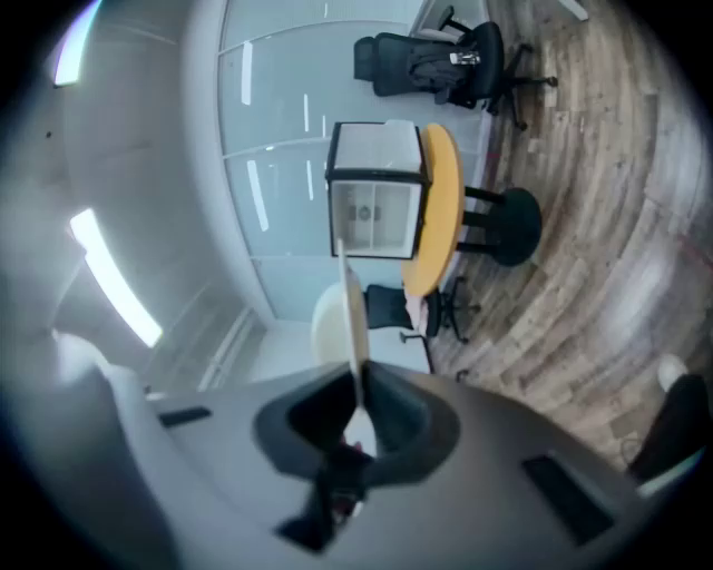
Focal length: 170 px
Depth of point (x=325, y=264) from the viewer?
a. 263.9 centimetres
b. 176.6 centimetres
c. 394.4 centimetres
b
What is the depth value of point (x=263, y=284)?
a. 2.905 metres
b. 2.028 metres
b
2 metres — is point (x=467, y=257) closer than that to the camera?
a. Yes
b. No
a
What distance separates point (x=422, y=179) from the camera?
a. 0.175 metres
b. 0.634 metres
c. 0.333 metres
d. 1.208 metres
b
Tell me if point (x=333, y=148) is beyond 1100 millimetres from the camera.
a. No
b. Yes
a
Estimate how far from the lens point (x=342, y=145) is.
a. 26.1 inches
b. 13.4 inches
a
